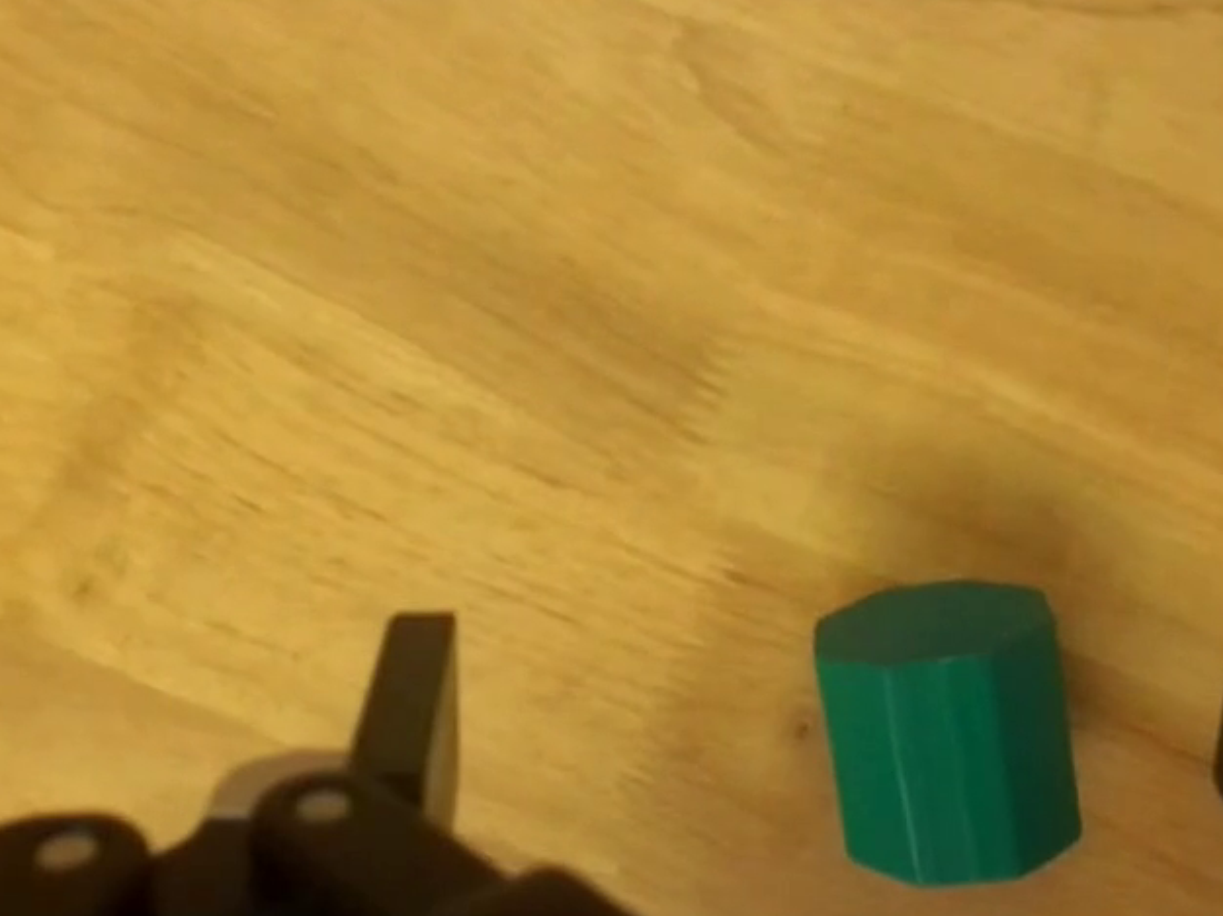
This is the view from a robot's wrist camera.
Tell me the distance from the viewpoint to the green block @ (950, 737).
Roughly 21.7 cm.
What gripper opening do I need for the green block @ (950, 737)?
Roughly 3.7 cm.
